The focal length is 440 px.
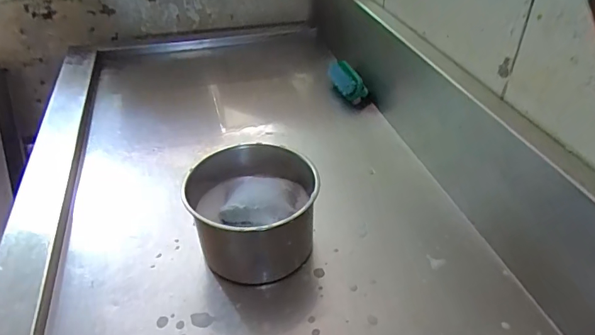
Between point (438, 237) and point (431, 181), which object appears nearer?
point (438, 237)

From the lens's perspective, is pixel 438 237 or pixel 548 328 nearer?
pixel 548 328

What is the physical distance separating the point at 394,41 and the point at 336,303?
2.171 ft

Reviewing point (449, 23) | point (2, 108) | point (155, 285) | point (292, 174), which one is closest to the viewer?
point (155, 285)

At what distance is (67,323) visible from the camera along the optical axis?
0.546 meters

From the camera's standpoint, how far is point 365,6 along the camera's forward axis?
3.409 ft

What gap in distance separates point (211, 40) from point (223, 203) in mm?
738

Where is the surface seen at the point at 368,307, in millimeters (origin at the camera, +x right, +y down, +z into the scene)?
(89, 174, 545)

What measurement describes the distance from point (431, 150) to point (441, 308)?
294 mm

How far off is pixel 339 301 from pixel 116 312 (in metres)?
0.281

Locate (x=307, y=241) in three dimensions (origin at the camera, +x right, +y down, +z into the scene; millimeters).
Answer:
(14, 97, 576)

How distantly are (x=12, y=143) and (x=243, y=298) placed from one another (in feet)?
3.124

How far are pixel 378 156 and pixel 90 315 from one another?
20.55 inches

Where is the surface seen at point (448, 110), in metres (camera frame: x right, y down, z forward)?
(0.280, -0.105, 0.810)

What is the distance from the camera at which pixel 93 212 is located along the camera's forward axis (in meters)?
0.848

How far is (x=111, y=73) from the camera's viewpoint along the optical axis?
1.103 m

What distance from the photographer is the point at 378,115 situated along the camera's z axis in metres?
0.910

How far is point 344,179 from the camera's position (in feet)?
2.556

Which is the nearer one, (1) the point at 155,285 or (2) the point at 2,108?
(1) the point at 155,285

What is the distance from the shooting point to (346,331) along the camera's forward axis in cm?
52.2

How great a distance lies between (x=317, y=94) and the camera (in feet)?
3.993

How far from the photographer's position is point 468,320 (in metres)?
0.536

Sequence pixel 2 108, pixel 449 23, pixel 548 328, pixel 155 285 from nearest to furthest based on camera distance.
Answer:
pixel 548 328 < pixel 155 285 < pixel 449 23 < pixel 2 108
